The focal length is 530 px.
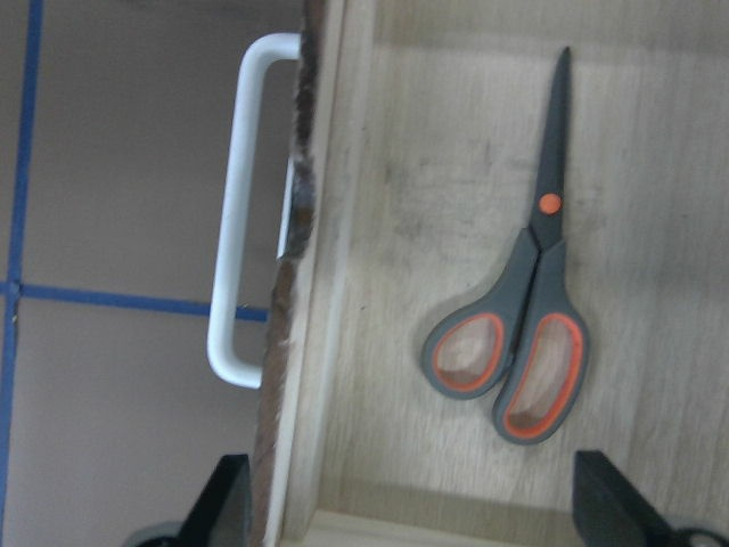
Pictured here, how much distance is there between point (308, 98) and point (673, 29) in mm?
193

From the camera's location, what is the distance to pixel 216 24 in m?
0.384

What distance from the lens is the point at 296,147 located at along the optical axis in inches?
8.32

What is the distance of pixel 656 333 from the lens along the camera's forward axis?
0.870 ft

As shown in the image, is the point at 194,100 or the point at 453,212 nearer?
the point at 453,212

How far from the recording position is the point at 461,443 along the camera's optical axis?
27.4 centimetres

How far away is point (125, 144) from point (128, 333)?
5.44 inches

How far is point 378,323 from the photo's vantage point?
27.8 centimetres

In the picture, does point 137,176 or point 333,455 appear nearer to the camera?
point 333,455

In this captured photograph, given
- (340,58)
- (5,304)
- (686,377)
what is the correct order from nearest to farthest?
1. (340,58)
2. (686,377)
3. (5,304)

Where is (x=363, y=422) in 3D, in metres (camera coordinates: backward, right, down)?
(-0.279, -0.003, 0.079)

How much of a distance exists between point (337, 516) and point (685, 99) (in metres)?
0.278

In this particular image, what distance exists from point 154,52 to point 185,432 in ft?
0.914

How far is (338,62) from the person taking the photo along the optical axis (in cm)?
23.2

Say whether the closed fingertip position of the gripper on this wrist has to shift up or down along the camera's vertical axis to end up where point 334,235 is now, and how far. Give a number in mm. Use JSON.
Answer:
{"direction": "up", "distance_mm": 76}

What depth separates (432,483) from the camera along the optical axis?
27.6 centimetres

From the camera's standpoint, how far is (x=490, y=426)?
274 mm

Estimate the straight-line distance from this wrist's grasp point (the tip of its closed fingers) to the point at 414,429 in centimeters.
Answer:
11.9

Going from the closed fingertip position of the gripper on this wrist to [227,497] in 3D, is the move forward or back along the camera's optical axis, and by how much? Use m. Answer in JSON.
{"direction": "back", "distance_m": 0.039}

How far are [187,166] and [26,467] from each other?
0.251m

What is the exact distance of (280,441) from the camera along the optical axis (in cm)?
21.8

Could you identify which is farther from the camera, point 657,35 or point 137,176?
point 137,176

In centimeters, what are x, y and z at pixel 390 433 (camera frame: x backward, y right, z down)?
(-27.7, 1.1, 8.5)

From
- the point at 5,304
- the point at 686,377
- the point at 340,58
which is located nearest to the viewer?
the point at 340,58

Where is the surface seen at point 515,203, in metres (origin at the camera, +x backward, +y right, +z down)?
(-0.271, 0.075, -0.036)

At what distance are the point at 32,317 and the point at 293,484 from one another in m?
0.261

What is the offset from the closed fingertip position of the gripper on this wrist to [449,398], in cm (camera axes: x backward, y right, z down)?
(-11.4, 3.0, 0.7)
